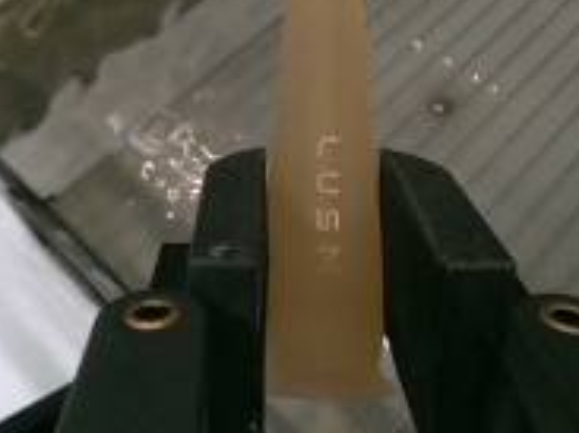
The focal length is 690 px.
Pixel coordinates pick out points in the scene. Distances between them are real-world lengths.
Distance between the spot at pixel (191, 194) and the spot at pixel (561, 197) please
11.9 centimetres.

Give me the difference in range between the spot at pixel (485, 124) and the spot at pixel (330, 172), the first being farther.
13.6 centimetres.

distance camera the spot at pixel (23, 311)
21.1 centimetres.

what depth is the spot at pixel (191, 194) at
22.9 centimetres.

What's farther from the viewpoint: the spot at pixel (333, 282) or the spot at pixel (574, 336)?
The spot at pixel (333, 282).

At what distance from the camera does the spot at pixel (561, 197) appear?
22.2 centimetres.

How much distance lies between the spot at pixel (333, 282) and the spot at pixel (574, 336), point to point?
3.2 centimetres.

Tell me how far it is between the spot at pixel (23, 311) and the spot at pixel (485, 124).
16.3 centimetres.

